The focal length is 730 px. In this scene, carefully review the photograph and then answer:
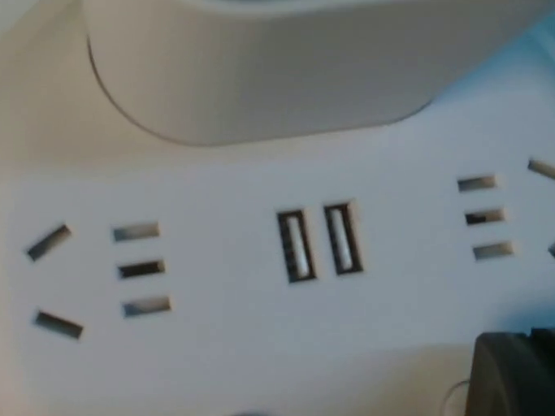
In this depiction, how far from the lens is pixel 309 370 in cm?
11.3

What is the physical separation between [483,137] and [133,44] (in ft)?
0.212

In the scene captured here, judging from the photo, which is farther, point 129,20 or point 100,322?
point 100,322

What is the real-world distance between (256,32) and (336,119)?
0.040 metres

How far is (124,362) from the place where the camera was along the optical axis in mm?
108

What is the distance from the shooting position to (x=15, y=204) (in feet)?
0.359

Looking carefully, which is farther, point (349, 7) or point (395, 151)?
point (395, 151)

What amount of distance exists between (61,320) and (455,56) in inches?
2.66

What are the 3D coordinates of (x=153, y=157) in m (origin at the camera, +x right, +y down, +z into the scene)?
(-0.020, -0.008, 0.115)

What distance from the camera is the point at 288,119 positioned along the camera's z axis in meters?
0.109

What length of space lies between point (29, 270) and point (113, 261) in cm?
1.2

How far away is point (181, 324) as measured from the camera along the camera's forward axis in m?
0.110

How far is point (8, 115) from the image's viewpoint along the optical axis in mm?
111

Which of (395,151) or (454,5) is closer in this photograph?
(454,5)

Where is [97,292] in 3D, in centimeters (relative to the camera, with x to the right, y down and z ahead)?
(-2.7, 1.3, 10.9)

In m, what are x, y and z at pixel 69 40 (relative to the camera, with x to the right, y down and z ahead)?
(-0.033, -0.027, 0.116)

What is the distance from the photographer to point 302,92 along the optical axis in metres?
0.099

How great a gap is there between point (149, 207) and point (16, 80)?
0.029m

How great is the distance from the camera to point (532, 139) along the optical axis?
12.6 cm

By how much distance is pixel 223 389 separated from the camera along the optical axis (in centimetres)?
11.0
